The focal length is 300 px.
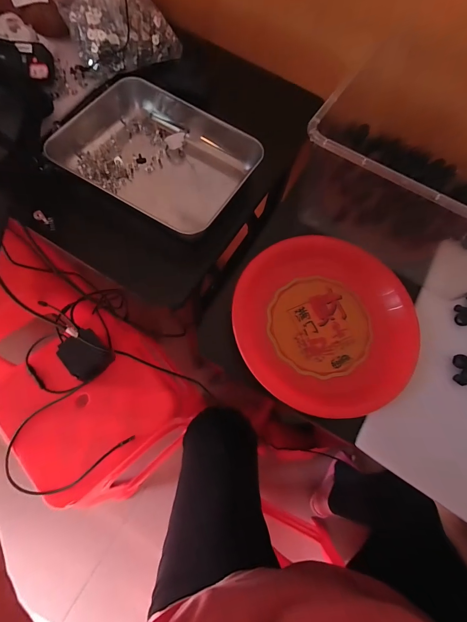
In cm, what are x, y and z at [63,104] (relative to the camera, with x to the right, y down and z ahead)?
(-26.4, -32.1, 46.0)

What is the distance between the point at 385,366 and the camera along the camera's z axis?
0.36 metres

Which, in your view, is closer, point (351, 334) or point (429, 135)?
point (351, 334)

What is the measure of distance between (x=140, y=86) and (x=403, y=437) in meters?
0.61

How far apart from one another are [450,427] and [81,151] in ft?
2.04

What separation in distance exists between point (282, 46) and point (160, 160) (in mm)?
381

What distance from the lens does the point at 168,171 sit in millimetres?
464

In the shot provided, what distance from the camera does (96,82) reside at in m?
0.49

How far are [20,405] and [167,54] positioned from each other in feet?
2.35

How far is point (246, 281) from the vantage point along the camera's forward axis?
0.38m

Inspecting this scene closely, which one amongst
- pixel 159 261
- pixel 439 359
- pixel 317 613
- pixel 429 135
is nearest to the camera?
pixel 317 613

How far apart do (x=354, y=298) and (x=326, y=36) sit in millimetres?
499

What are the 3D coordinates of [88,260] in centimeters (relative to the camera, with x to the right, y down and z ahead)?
(-20.7, -7.2, 42.4)

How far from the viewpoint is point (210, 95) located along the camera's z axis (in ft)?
1.67

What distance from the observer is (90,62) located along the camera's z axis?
1.554 feet

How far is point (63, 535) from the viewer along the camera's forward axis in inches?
33.61

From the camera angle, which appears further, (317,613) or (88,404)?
(88,404)

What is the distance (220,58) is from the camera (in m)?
0.49

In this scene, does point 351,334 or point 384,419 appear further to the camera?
point 351,334

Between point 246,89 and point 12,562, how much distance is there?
123.0 centimetres

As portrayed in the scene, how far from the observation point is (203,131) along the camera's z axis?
47.7cm

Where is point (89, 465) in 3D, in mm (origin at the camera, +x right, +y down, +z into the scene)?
(-272, 292, 558)

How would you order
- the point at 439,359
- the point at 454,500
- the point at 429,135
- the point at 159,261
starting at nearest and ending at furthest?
1. the point at 454,500
2. the point at 439,359
3. the point at 159,261
4. the point at 429,135
